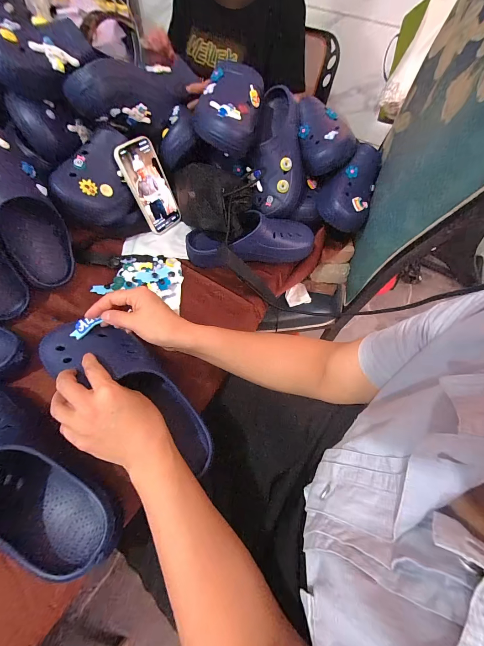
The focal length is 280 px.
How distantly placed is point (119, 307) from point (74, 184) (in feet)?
0.821

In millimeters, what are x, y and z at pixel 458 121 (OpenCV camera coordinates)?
(327, -304, 417)

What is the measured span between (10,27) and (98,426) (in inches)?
23.54

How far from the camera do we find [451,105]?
1.432 ft

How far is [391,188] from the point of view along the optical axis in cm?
58.0

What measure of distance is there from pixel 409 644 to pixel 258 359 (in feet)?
0.960

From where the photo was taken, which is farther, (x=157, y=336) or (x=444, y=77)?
(x=444, y=77)

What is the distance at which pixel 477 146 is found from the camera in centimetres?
37.6

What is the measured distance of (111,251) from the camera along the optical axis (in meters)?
0.559

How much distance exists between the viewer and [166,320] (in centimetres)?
36.7

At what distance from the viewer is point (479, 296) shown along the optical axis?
0.239m

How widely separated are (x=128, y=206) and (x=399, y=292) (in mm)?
1355

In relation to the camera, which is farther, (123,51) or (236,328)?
(123,51)

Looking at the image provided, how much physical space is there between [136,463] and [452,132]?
0.637 m

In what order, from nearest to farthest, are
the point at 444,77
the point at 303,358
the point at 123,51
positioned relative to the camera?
the point at 303,358 < the point at 444,77 < the point at 123,51

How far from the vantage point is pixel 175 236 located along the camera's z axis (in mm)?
597

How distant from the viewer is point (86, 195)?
0.473m

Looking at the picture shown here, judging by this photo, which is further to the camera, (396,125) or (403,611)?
(396,125)

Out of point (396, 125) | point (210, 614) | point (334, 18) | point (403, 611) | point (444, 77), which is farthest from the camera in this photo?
point (334, 18)

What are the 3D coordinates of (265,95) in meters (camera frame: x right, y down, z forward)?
(0.049, -0.476, 0.578)

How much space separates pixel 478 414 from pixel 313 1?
166.7 cm

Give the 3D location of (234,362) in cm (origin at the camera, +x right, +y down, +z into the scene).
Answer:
(-1.0, 5.6, 39.9)

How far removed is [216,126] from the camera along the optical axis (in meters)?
0.489
